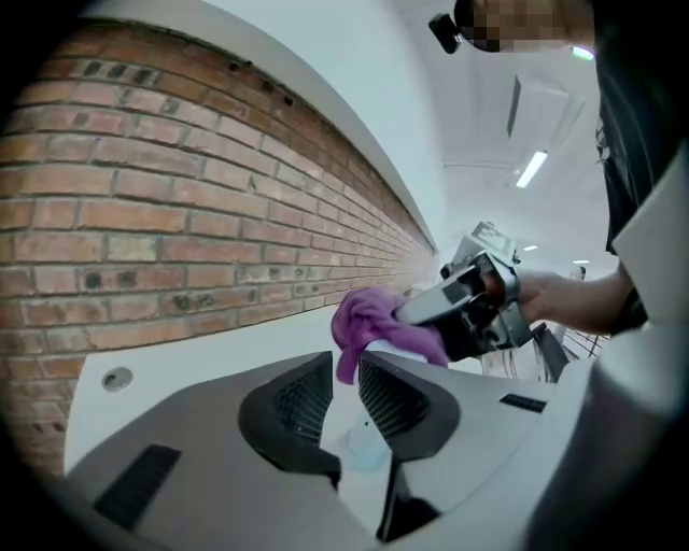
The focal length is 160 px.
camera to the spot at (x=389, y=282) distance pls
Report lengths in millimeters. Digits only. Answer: 1337
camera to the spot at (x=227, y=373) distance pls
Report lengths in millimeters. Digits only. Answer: 246
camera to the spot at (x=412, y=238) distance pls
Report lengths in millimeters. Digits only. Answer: 1692
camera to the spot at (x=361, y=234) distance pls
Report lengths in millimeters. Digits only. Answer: 811
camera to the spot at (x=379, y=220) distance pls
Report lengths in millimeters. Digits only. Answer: 949
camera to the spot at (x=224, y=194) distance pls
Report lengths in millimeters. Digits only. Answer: 302
